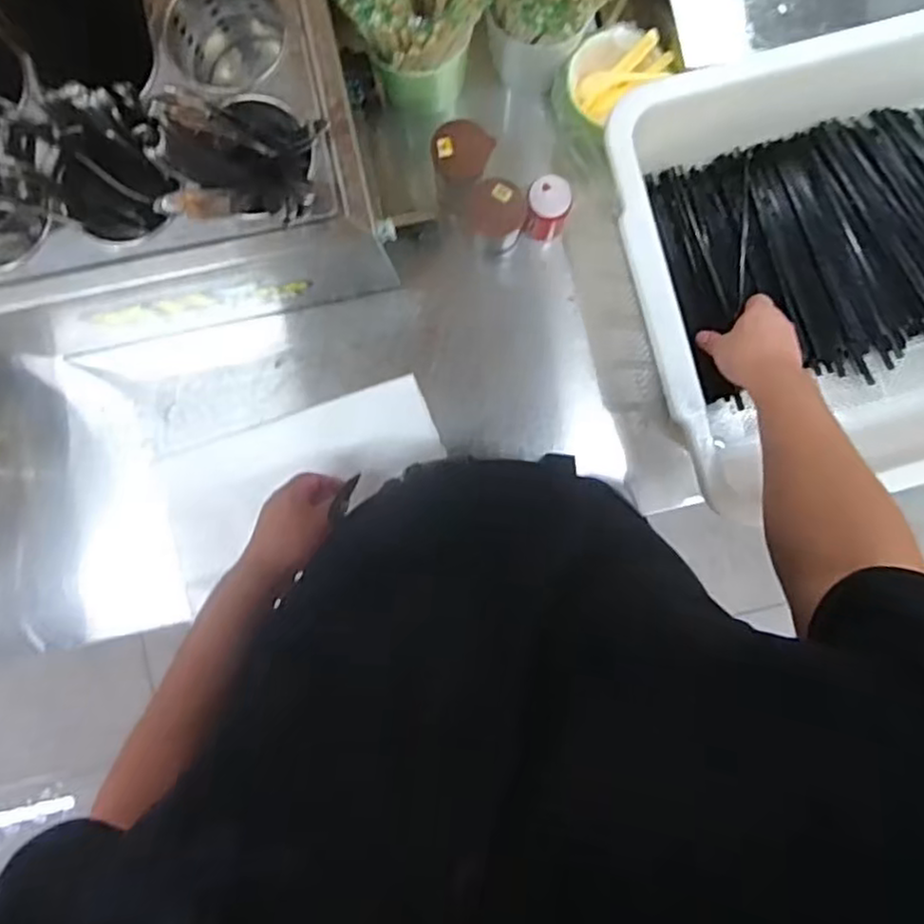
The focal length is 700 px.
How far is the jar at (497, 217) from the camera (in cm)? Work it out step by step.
Endpoints: (496, 178), (496, 256)
True span ≈ 8.4 cm
Apparent span = 256 − 178 = 78 px
Distance = focal length × true span ÷ apparent span = 700 × 8.4 ÷ 78 = 75.4 cm
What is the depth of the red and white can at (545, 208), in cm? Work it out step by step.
Endpoints: (548, 174), (548, 242)
True span ≈ 7.3 cm
Apparent span = 242 − 174 = 68 px
Distance = focal length × true span ÷ apparent span = 700 × 7.3 ÷ 68 = 75.1 cm
